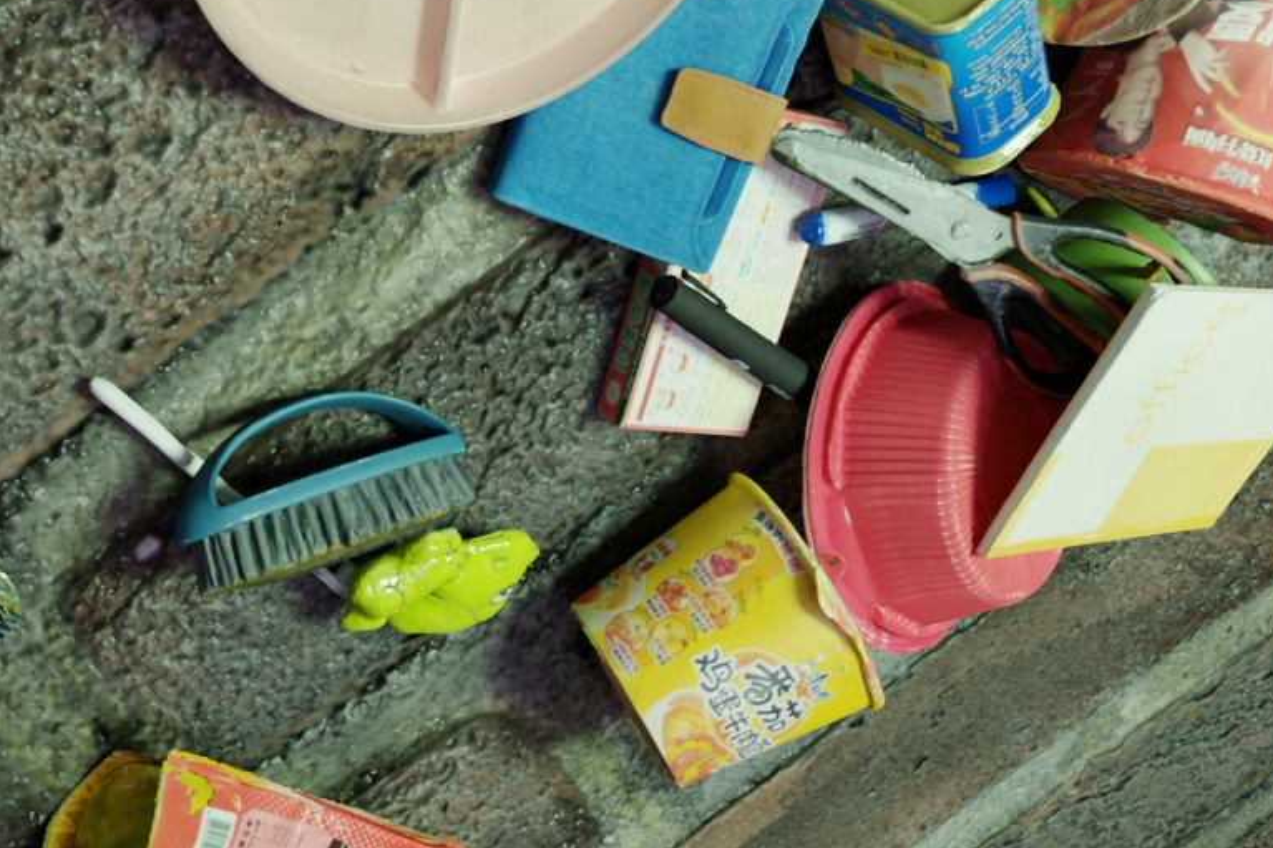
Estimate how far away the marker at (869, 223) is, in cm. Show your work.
Opposite edges: (797, 233), (1018, 189)
Physical size across the line of sight: about 10.8 cm
Size in the image = sqrt((1018 - 797)^2 + (233 - 189)^2) = 225 px
Focal length: about 1520 px
Distance = focal length * physical size / size in the image = 1520 * 10.8 / 225 = 73.0 cm
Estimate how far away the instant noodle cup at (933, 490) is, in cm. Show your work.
Opposite edges: (912, 280), (912, 653)
Physical size across the line of sight: about 18.7 cm
Size in the image = 653 - 280 = 373 px
Distance = focal length * physical size / size in the image = 1520 * 18.7 / 373 = 76.2 cm
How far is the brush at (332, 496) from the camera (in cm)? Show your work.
Opposite edges: (174, 533), (462, 437)
Physical size across the line of sight: about 13.2 cm
Size in the image = sqrt((462 - 174)^2 + (533 - 437)^2) = 304 px
Distance = focal length * physical size / size in the image = 1520 * 13.2 / 304 = 66.0 cm
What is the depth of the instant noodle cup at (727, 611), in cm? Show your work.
Opposite edges: (732, 474), (875, 709)
Physical size across the line of sight: about 13.8 cm
Size in the image = sqrt((875 - 732)^2 + (709 - 474)^2) = 275 px
Distance = focal length * physical size / size in the image = 1520 * 13.8 / 275 = 76.3 cm
